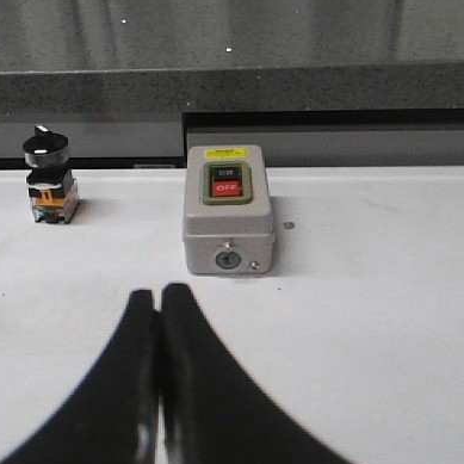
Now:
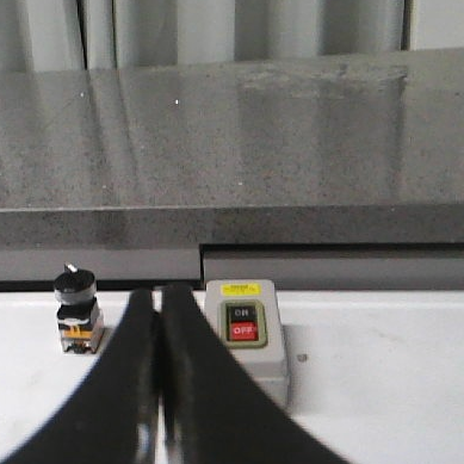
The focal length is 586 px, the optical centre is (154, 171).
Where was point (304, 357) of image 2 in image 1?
[291, 225]
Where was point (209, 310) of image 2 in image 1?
[191, 173]
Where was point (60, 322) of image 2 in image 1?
[30, 187]
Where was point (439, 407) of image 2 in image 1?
[433, 267]
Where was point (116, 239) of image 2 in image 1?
[92, 107]
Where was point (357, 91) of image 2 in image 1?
out of view
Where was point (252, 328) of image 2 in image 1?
[236, 186]
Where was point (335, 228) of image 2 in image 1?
[330, 93]
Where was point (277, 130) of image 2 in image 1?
[269, 6]
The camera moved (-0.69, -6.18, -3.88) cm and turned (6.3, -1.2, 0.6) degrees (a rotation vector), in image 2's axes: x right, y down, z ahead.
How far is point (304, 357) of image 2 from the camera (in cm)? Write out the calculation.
Same point in image 1: (291, 225)
Lens distortion: small
Without the rotation = (291, 225) rotated by (-6.3, 1.2, -0.6) degrees = (307, 290)
Parallax in y = 290 - 357 = -67 px
Pixels from centre = 290 - 171 = 119 px
Depth = (focal length · move down - pixels from centre · move ahead) / parallax = (586 · (-6.18) - 119 · (-3.88)) / (-67) = (-3621.48 - (-461.72)) / (-67) = -3159.76 / (-67) = 47.2 cm
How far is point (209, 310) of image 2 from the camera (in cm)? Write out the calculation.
Same point in image 1: (191, 173)
Lens distortion: small
Without the rotation = (191, 173) rotated by (-6.3, 1.2, -0.6) degrees = (204, 237)
Parallax in y = 237 - 310 = -73 px
Pixels from centre = 237 - 171 = 66 px
Depth = (focal length · move down - pixels from centre · move ahead) / parallax = (586 · (-6.18) - 66 · (-3.88)) / (-73) = (-3621.48 - (-256.08)) / (-73) = -3365.4 / (-73) = 46.1 cm
